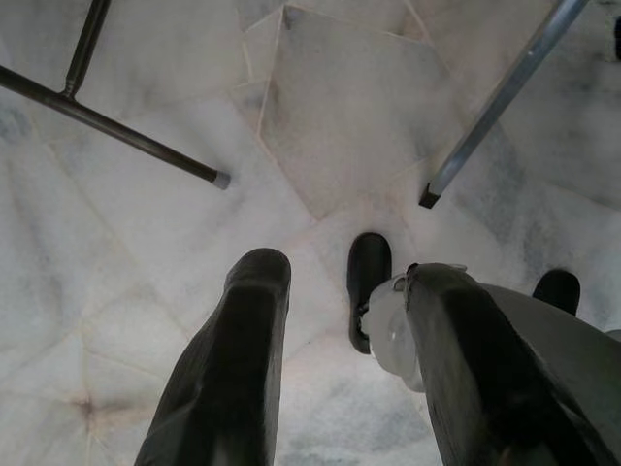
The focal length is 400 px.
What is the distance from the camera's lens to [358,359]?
0.663 metres

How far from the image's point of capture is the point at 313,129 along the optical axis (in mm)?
638

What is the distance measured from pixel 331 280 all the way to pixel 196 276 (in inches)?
8.87

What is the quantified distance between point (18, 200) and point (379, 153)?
60.7 cm

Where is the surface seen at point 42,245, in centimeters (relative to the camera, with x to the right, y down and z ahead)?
(-45.9, 1.5, 66.8)

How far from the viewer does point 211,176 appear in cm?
60.8

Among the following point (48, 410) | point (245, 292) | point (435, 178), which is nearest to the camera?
point (245, 292)

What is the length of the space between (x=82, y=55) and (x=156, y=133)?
0.542 ft

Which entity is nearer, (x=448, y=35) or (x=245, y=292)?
(x=245, y=292)

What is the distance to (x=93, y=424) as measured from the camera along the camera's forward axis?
0.692m

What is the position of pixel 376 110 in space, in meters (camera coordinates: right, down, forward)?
(0.103, -0.202, 0.635)

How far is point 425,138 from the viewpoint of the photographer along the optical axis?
63.7cm

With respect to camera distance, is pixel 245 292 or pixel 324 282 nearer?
pixel 245 292

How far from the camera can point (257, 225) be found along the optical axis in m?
0.652

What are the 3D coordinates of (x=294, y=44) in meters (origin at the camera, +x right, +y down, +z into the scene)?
(-0.029, -0.307, 0.630)

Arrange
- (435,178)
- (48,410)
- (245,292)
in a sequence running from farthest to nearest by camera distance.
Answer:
(48,410), (435,178), (245,292)

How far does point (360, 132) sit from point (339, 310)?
0.960ft

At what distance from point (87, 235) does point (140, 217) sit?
0.096 m

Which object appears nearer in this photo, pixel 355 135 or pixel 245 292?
pixel 245 292

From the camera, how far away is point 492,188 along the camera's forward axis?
0.641 metres

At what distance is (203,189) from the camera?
649mm

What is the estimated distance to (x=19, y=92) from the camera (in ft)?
1.517

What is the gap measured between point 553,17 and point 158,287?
2.109 feet
